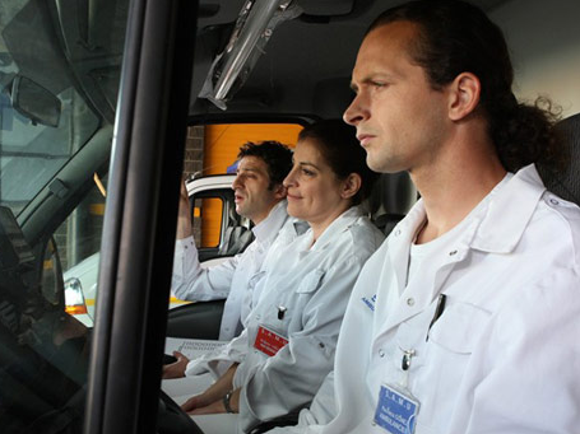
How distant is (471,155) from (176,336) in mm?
2210

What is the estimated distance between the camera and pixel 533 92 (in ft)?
6.53

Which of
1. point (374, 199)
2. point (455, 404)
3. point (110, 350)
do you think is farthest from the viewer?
point (374, 199)

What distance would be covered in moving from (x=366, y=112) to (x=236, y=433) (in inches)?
41.7

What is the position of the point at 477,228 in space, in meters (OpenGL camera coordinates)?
(0.35, -0.02, -1.20)

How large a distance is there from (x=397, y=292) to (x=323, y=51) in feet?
5.37

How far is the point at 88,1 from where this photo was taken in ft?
2.56

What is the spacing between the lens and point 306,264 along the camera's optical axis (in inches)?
91.7

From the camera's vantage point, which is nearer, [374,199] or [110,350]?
[110,350]

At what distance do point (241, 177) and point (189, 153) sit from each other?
153 inches

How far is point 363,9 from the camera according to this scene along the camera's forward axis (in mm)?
2343

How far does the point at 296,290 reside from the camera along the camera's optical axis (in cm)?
224

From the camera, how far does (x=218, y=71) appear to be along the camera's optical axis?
8.33 feet

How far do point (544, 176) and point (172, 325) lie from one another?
7.44 feet

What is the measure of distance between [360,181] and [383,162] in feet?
3.73

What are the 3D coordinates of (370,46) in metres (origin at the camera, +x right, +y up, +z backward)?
(0.18, 0.39, -1.46)

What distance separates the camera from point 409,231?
1.47 metres

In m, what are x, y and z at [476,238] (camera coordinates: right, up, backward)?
(0.34, -0.04, -1.18)

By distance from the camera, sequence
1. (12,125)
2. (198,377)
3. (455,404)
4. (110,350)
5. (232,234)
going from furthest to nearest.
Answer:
(232,234), (198,377), (455,404), (12,125), (110,350)

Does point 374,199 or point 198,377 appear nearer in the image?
point 198,377

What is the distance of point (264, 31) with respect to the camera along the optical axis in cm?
210

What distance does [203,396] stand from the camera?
2087 mm

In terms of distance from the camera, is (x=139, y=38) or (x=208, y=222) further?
(x=208, y=222)
